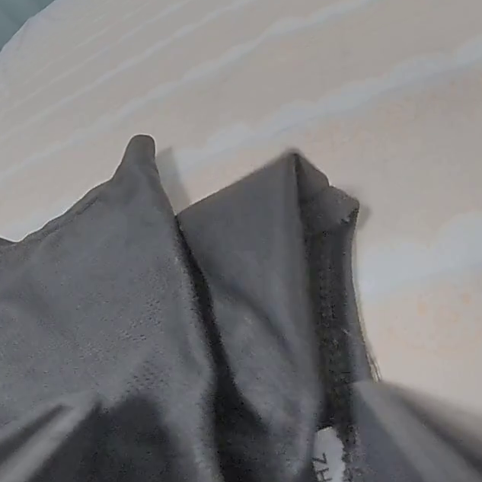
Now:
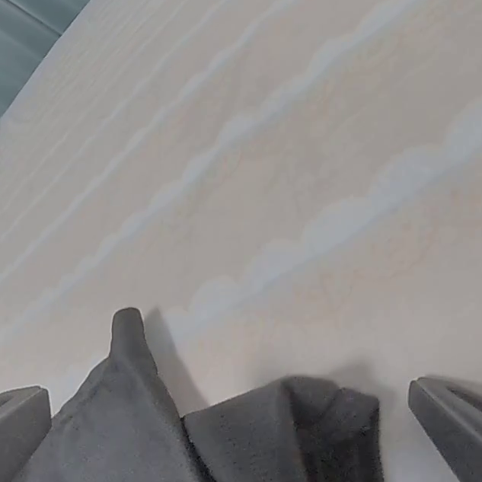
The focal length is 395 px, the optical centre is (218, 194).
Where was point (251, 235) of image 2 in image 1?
[275, 97]
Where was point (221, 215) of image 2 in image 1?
[250, 84]
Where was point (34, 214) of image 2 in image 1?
[56, 87]
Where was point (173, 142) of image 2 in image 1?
[219, 35]
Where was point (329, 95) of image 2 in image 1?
[369, 15]
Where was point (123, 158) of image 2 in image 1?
[165, 45]
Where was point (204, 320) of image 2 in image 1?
[213, 154]
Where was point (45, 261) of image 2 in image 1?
[59, 121]
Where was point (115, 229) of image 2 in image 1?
[142, 94]
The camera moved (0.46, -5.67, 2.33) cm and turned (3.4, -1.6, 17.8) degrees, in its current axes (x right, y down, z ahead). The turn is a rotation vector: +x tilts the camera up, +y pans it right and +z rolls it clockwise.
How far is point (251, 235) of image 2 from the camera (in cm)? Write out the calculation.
Same point in image 1: (275, 97)
Lens distortion: small
With the camera's turn undone = (275, 97) rotated by (-3.4, 1.6, -17.8) degrees = (257, 107)
Shift in y = 107 - 235 = -128 px
Pixels from centre = 107 - 194 = -87 px
Depth = (focal length · move down - pixels from centre · move ahead) / shift = (395 · (-5.67) - (-87) · 2.33) / (-128) = (-2239.65 - (-202.71)) / (-128) = -2036.94 / (-128) = 15.9 cm
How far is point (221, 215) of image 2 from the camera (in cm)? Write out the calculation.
Same point in image 1: (250, 84)
Lens distortion: small
With the camera's turn undone = (250, 84) rotated by (-3.4, 1.6, -17.8) degrees = (229, 102)
Shift in y = 102 - 215 = -113 px
Pixels from centre = 102 - 194 = -92 px
Depth = (focal length · move down - pixels from centre · move ahead) / shift = (395 · (-5.67) - (-92) · 2.33) / (-113) = (-2239.65 - (-214.36)) / (-113) = -2025.29 / (-113) = 17.9 cm
